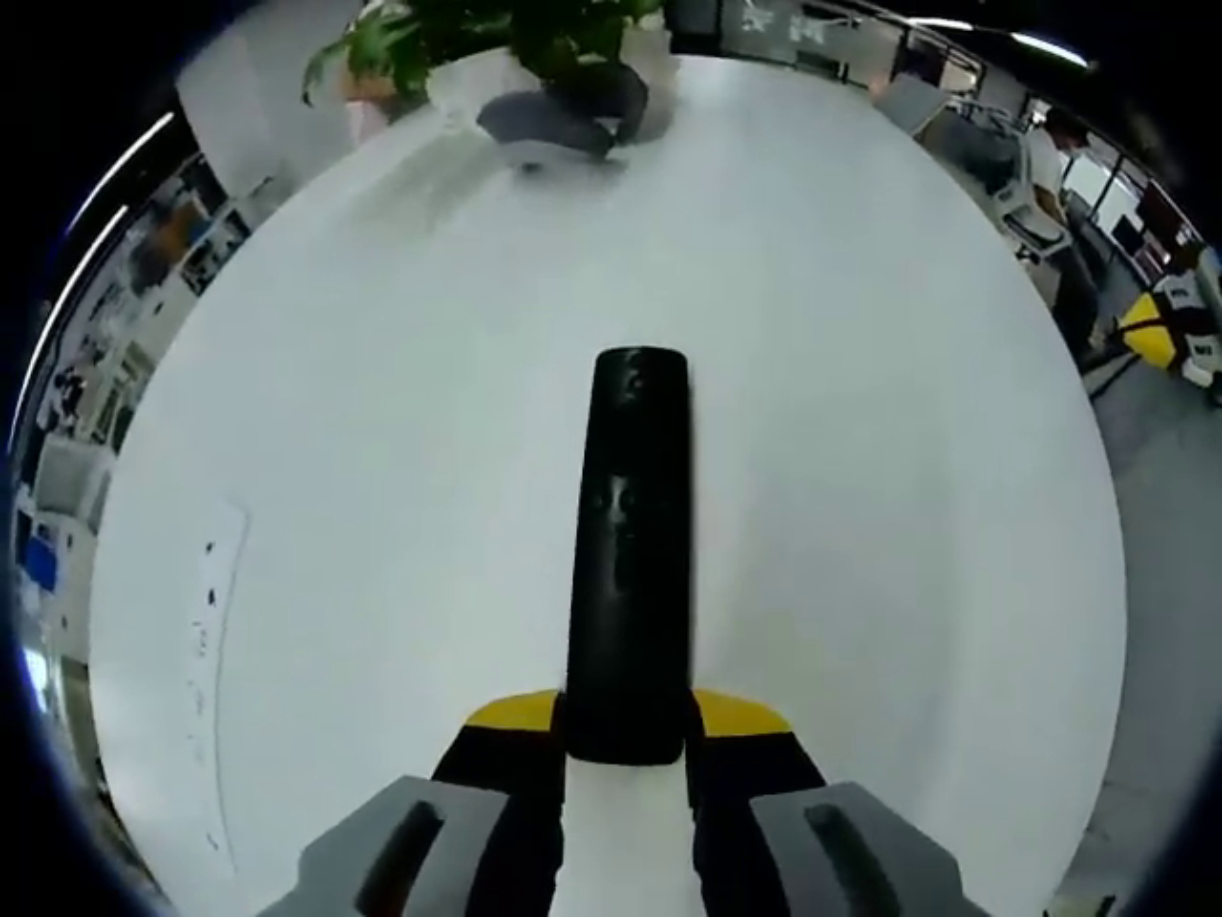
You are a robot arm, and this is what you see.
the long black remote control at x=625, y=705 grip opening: 3.5 cm
